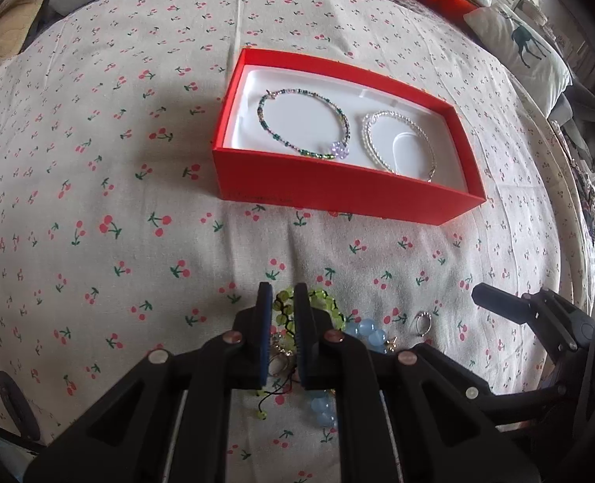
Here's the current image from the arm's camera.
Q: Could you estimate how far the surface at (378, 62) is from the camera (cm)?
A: 22.5
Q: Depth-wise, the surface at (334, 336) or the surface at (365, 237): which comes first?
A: surface at (334, 336)
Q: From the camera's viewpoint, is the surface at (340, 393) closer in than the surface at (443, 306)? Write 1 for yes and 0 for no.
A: 1
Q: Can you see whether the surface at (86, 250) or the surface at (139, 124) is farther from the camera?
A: surface at (139, 124)
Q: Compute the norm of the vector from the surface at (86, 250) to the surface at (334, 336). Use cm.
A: 15.8
